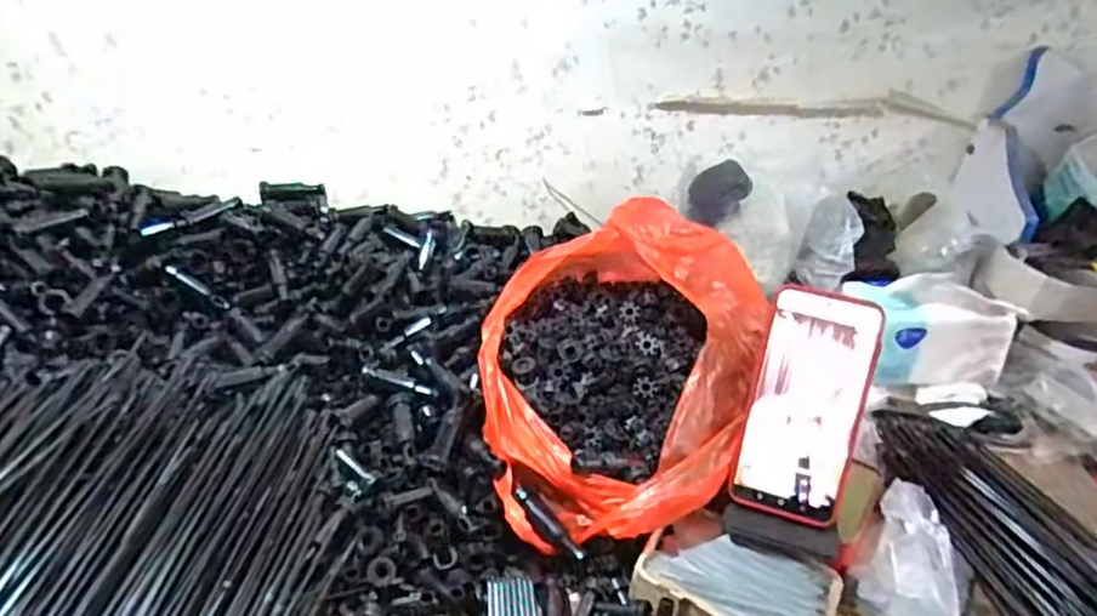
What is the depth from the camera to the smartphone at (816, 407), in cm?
51.8
